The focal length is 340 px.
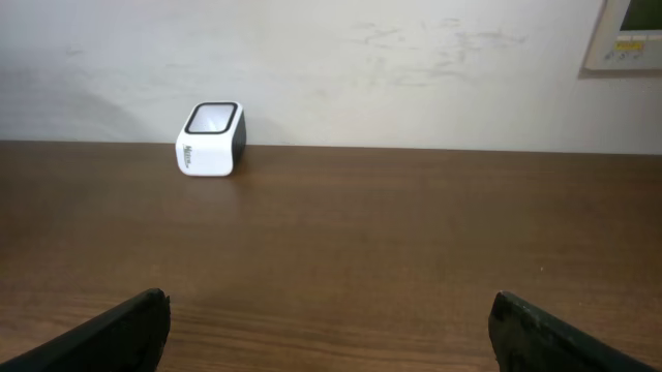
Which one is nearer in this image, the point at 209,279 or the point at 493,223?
the point at 209,279

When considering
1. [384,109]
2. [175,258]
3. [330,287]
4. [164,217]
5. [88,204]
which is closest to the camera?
[330,287]

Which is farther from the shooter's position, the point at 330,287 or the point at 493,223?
the point at 493,223

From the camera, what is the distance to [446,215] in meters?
0.428

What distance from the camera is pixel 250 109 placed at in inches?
24.33

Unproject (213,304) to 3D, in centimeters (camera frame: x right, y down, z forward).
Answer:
(-10.6, 11.1, 31.0)

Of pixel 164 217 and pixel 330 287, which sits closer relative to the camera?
pixel 330 287

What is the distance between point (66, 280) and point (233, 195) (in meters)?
0.211

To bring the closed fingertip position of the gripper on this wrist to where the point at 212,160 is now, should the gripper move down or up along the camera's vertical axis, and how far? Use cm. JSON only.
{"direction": "up", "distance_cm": 7.2}

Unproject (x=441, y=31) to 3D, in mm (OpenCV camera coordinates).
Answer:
(175, -237, 517)

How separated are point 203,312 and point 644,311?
0.391m

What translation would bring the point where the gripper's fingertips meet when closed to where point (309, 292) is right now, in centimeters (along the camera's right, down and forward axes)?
(-1.7, 6.8, 22.5)

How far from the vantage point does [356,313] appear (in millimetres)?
298

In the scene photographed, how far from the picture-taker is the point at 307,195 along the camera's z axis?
47.8 cm

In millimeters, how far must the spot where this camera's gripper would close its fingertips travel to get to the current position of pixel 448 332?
228

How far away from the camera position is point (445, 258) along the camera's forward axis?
1.173 ft

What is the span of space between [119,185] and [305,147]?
314 mm

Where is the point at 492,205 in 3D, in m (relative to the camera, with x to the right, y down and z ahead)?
(0.220, 0.027, 0.445)

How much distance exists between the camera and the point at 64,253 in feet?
1.244

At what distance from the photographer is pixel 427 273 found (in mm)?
338

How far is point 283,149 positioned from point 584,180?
0.490 m

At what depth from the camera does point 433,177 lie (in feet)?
1.705

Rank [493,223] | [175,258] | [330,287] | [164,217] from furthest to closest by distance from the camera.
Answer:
[164,217], [493,223], [175,258], [330,287]

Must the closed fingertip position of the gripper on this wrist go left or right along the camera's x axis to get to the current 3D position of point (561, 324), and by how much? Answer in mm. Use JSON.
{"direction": "right", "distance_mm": 50}

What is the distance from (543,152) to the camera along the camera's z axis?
1.946 feet

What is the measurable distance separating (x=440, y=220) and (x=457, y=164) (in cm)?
17.3

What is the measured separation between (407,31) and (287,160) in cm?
28.4
